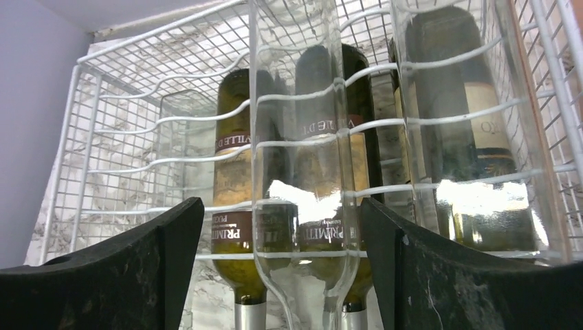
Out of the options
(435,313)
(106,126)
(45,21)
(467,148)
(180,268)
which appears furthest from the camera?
(45,21)

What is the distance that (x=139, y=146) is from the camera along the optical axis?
1.466ft

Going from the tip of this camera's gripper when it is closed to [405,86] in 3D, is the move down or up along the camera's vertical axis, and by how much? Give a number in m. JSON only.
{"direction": "up", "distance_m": 0.071}

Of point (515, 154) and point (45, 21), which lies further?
point (45, 21)

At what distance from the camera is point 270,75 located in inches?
8.27

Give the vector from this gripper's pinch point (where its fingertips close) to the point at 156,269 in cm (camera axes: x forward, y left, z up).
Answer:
(-5.0, 4.0, -1.5)

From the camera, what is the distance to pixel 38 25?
534 mm

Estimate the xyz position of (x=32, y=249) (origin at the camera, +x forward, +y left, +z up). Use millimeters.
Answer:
(493, 436, -138)

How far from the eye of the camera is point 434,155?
0.586 ft

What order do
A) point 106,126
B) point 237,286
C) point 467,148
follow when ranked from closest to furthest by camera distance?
1. point 467,148
2. point 237,286
3. point 106,126

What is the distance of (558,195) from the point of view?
0.14 metres

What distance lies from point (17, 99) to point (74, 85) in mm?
353

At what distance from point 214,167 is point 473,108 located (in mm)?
217

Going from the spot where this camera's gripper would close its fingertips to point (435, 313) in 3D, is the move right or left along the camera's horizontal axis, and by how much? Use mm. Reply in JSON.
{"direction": "right", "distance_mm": 40}

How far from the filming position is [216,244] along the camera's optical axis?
26.4cm

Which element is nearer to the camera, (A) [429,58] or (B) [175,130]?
(A) [429,58]

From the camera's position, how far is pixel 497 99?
0.563 feet

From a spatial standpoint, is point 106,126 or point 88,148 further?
point 106,126

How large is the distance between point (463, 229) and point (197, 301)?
0.30 meters

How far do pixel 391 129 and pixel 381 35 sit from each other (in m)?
0.12

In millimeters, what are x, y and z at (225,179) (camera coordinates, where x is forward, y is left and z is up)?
(273, 61, -11)

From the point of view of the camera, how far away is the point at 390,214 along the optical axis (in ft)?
0.38

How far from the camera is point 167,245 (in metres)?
0.11

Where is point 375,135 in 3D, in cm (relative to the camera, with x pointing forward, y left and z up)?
(25.0, -6.9, 2.7)

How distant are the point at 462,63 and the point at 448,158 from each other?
0.06m

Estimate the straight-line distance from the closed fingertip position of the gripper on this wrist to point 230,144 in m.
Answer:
0.15
